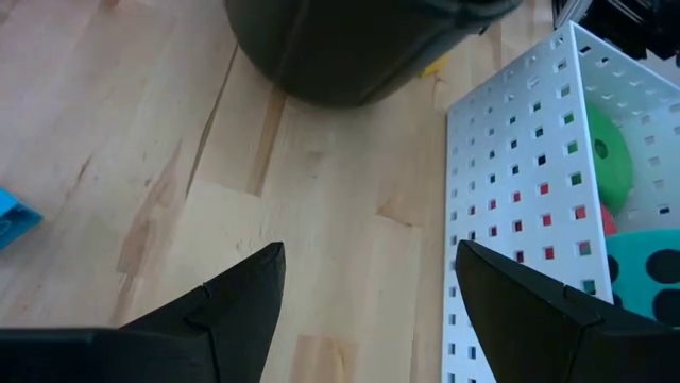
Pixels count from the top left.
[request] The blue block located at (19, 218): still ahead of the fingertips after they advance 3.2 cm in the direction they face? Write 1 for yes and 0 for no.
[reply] 1
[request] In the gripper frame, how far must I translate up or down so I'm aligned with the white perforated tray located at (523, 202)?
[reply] Down 2.5 cm.
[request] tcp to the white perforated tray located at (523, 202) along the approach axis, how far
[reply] Roughly 11.1 cm.
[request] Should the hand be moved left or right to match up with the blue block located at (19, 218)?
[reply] Left.
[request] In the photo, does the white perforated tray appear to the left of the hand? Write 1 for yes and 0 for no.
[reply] 0
